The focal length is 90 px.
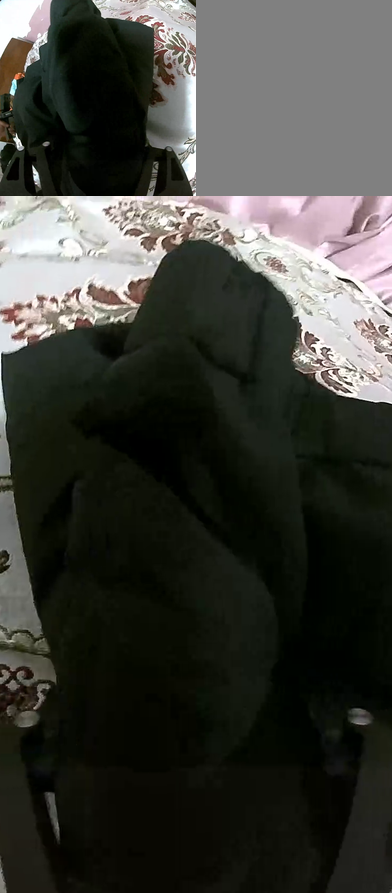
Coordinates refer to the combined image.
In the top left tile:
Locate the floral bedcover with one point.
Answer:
[184,75]

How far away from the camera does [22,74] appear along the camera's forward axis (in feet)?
2.414

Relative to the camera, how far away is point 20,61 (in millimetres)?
821

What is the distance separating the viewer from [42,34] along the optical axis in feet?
2.077

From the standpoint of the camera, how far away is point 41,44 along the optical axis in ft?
2.036

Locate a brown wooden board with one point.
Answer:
(3, 75)

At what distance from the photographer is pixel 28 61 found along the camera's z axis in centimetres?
81.3

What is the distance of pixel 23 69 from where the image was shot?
85.7cm

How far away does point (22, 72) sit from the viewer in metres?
0.845
